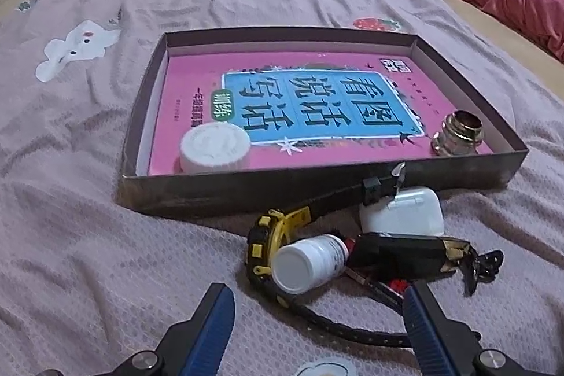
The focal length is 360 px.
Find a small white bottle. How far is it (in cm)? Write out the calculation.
Position in the image: (308, 263)
Opposite edges: (300, 239), (318, 287)
Apparent size = √((318 − 300)² + (287 − 239)²) = 51 px
Actual size ≈ 2.6 cm
Distance = focal length × actual size / apparent size = 360 × 2.6 / 51 = 18.4 cm
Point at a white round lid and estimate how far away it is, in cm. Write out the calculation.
Position in the image: (214, 149)
Opposite edges: (179, 150), (250, 144)
Apparent size = √((250 − 179)² + (150 − 144)²) = 71 px
Actual size ≈ 4.8 cm
Distance = focal length × actual size / apparent size = 360 × 4.8 / 71 = 24.3 cm
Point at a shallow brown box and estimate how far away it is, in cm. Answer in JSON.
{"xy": [319, 187], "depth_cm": 22.1}
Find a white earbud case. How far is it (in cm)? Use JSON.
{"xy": [404, 213], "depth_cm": 22.9}
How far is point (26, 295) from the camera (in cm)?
15.2
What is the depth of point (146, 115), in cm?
24.8
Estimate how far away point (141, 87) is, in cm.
24.7
